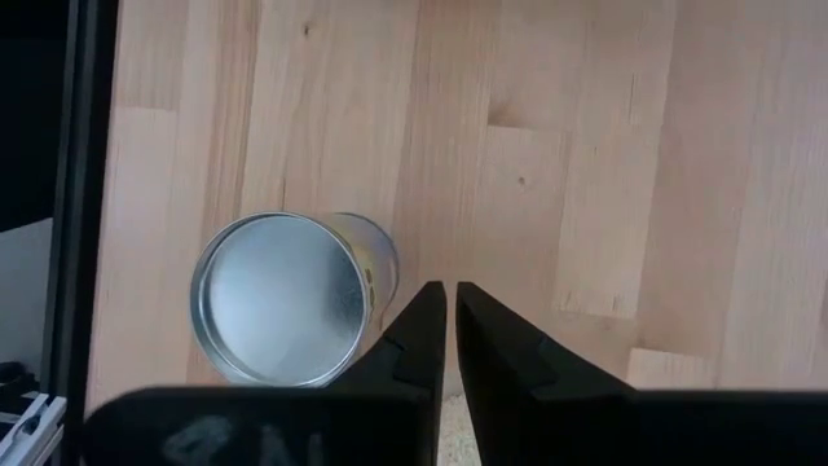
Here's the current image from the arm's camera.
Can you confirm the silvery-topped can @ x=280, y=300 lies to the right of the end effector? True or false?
False.
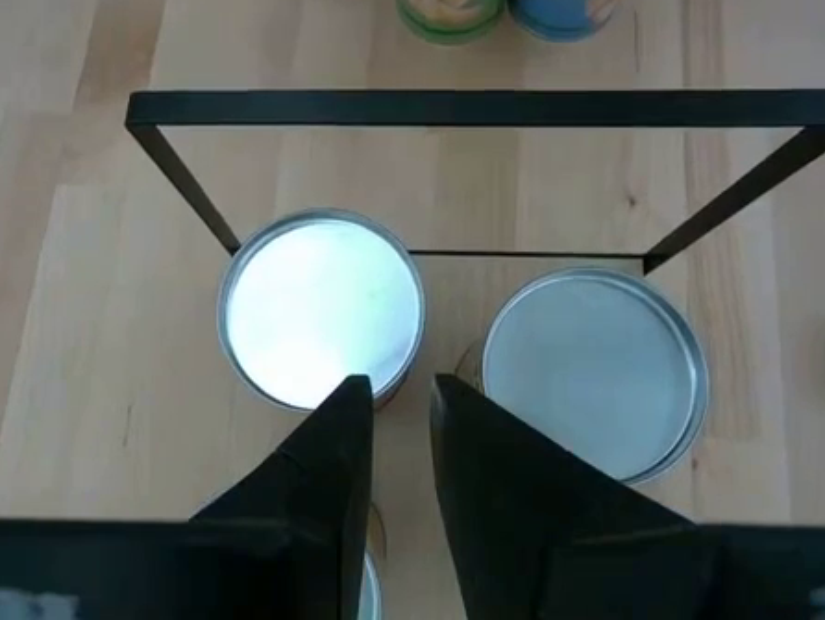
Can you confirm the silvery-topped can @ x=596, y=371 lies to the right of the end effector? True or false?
True.
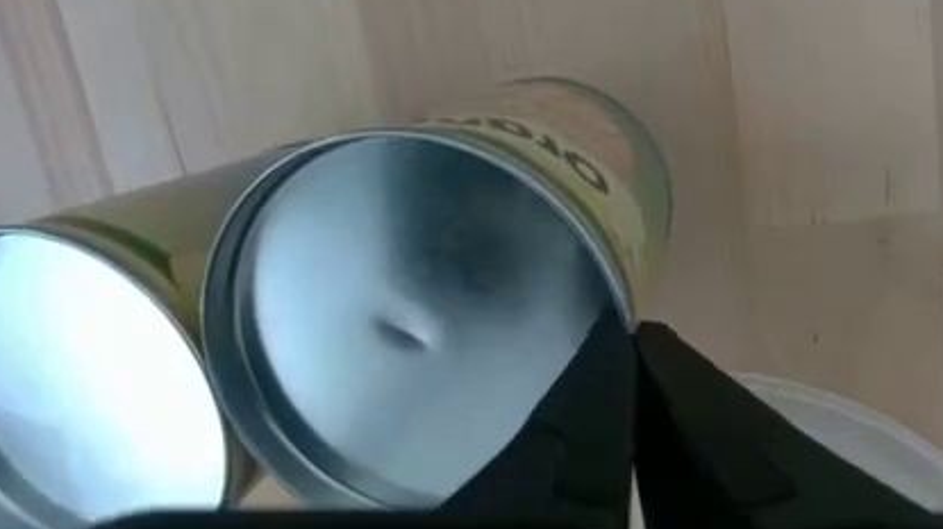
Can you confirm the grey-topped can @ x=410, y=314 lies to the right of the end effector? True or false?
False.
